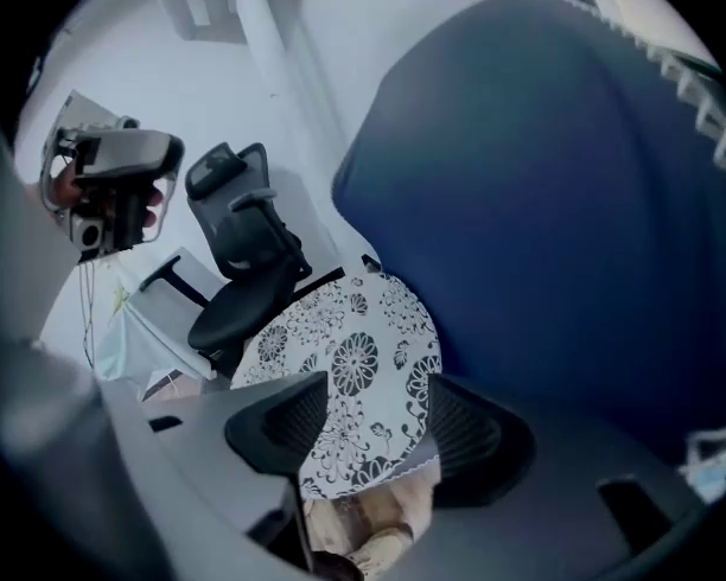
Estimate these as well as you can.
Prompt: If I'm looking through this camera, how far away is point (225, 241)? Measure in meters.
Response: Maybe 0.779 meters.

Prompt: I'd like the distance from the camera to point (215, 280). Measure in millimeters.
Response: Approximately 953 millimeters.

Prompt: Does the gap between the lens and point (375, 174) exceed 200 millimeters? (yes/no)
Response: yes

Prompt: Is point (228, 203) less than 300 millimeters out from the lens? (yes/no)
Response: no

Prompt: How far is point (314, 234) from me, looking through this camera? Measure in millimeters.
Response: It's 1129 millimeters away.

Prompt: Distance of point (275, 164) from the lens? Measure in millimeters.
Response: Close to 845 millimeters.

